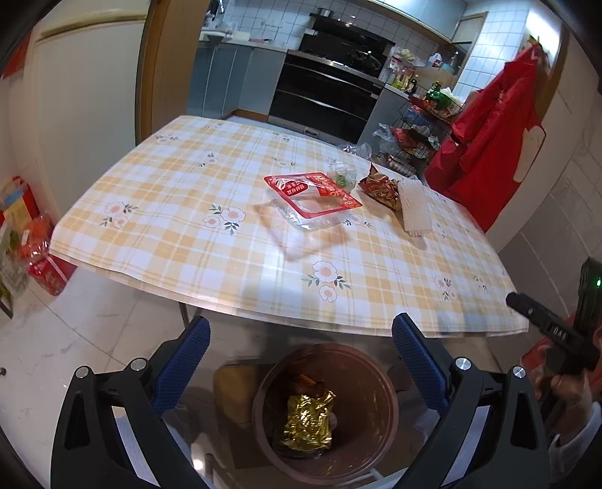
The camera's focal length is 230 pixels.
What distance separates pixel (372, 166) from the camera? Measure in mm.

541 mm

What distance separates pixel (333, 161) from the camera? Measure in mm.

616 mm

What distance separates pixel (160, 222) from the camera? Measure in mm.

306 mm

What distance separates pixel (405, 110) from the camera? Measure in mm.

1396 mm

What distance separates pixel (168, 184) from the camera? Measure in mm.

364 mm

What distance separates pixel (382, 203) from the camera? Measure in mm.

541 mm

